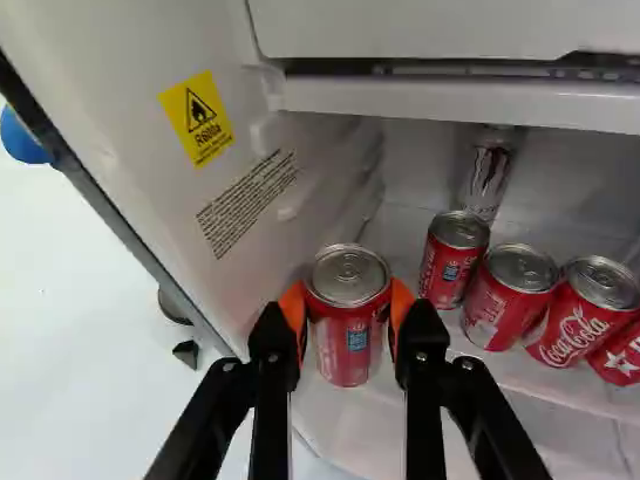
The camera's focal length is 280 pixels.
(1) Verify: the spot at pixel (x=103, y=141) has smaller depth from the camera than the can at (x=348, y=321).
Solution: Yes.
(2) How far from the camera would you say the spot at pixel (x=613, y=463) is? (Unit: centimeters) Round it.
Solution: 30 centimeters.
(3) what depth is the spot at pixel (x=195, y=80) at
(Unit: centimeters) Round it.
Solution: 12 centimeters.
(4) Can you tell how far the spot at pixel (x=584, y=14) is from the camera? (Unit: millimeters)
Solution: 81 millimeters.
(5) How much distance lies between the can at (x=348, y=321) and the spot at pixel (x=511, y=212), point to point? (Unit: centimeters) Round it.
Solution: 39 centimeters.
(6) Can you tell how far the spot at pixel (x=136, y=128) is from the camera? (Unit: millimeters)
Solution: 108 millimeters.
